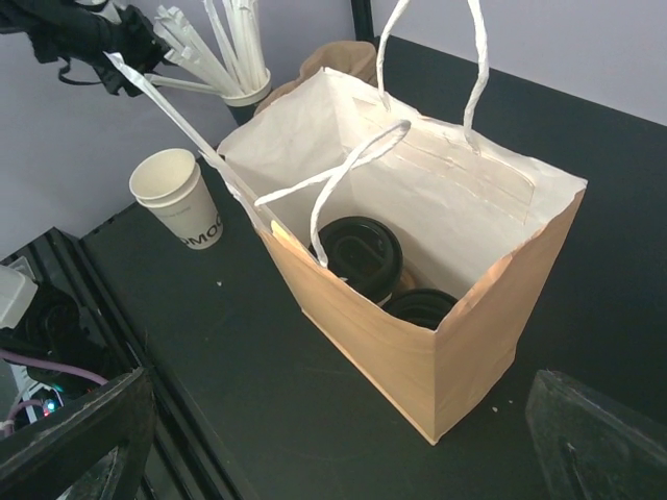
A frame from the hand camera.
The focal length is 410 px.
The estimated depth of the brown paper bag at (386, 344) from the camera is 23.3 centimetres.
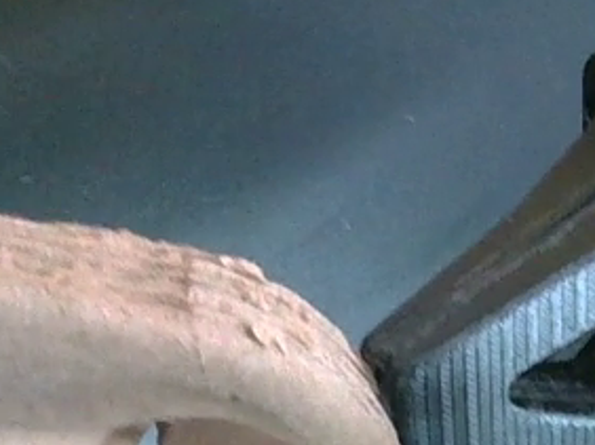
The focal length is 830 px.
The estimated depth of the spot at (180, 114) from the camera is 23.5 centimetres.
